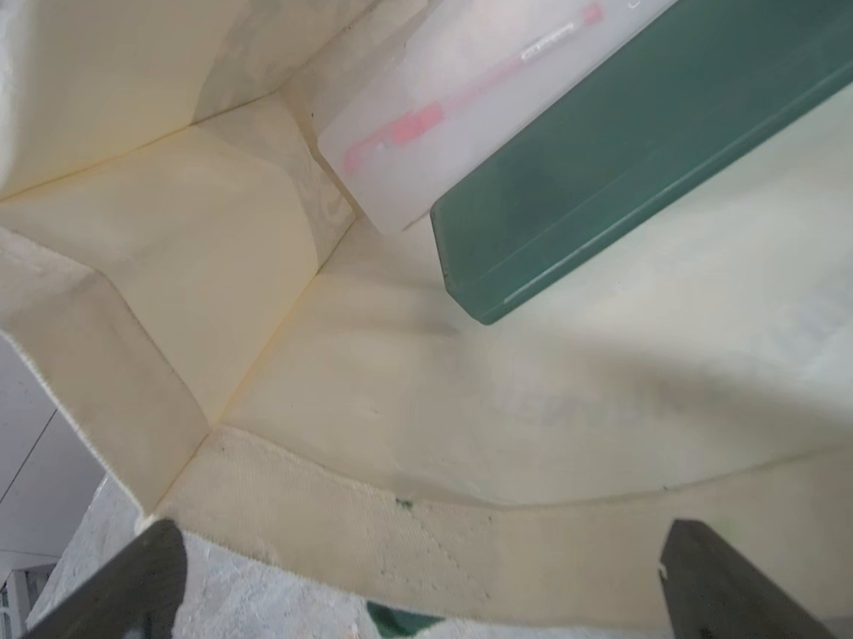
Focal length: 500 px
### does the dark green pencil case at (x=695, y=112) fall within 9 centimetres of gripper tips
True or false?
False.

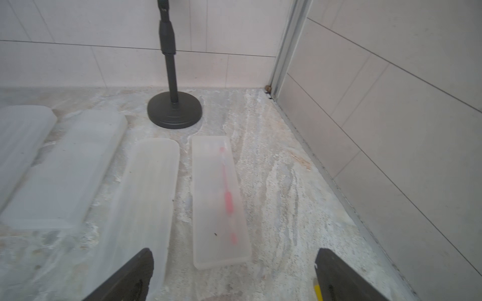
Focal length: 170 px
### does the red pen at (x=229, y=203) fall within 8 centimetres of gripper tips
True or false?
False.

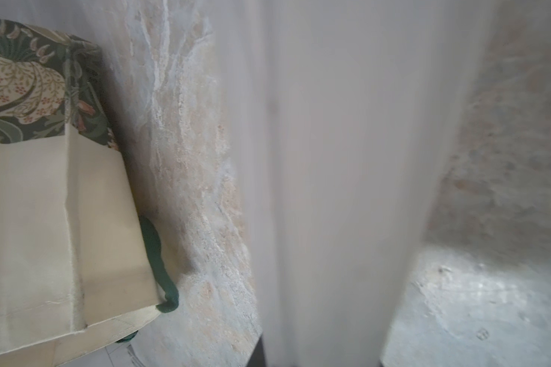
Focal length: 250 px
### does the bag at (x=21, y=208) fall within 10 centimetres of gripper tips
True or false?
False.

